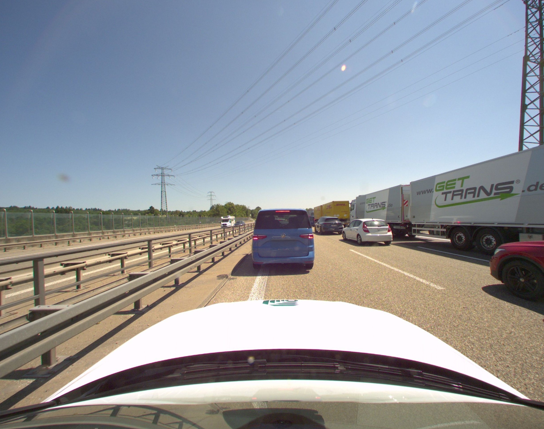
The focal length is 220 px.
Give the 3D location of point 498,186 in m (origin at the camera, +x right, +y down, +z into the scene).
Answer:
(8.26, -0.98, 7.67)

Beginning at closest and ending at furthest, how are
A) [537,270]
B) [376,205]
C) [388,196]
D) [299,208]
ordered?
1. [537,270]
2. [299,208]
3. [388,196]
4. [376,205]

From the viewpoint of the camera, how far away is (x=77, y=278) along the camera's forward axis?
6544 mm

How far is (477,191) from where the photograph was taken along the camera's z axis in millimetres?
8551

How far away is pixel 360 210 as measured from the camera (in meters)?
21.0

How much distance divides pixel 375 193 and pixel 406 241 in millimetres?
5680

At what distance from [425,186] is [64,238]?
3386cm

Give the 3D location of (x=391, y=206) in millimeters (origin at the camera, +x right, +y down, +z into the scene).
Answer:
(8451, -534, 15102)

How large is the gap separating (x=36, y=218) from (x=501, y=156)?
113ft

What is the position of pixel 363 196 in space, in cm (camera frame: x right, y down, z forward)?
(864, -166, 2016)

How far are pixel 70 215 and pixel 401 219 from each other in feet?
111

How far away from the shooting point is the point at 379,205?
666 inches

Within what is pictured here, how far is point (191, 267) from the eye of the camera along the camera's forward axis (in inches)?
188

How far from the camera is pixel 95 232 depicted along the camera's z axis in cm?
2847

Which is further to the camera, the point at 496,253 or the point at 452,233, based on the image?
the point at 452,233

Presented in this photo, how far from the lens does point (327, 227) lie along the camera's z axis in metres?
19.4

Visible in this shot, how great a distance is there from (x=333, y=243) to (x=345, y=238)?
7.35 feet

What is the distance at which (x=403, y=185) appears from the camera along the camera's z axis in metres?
14.0

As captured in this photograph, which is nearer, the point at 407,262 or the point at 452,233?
the point at 407,262

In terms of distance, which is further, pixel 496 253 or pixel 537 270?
pixel 496 253

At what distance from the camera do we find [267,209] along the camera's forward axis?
21.3 ft

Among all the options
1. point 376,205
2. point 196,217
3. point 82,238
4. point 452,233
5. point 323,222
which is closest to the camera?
point 452,233

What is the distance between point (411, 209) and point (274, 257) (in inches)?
414
